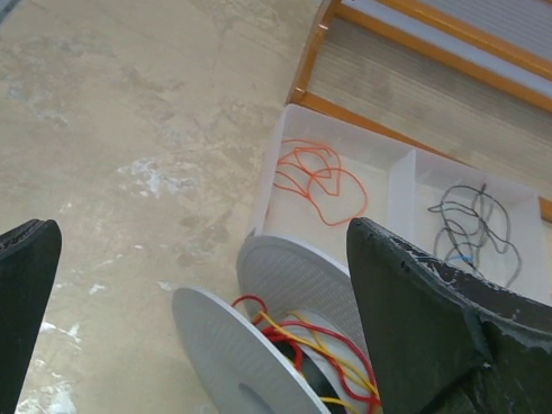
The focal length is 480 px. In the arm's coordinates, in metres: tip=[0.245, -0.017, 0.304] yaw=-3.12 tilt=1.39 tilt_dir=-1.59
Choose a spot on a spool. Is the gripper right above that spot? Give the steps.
Spool: pixel (283, 325)
Going straight down, the gripper lands at: (133, 364)
Gap right in the image ≈ 0.087 m
Gap up in the image ≈ 0.010 m
Image right, in the arm's axes = (cos(yaw), sin(yaw)) = (cos(-3.12), sin(-3.12)) = (-1.000, -0.022)
Image up, in the arm's axes = (-sin(yaw), cos(yaw)) = (0.022, -1.000)
Move = gap right × image right + gap up × image up = 0.087 × (-1.000, -0.022) + 0.010 × (0.022, -1.000) = (-0.087, -0.012) m
New position = tip + move = (0.245, -0.017) + (-0.087, -0.012) = (0.158, -0.029) m
Distance to move = √((-0.087)² + (-0.012)²) = 0.088 m
Lined up (within 0.02 m)? 0.088 ≥ 0.02, so no
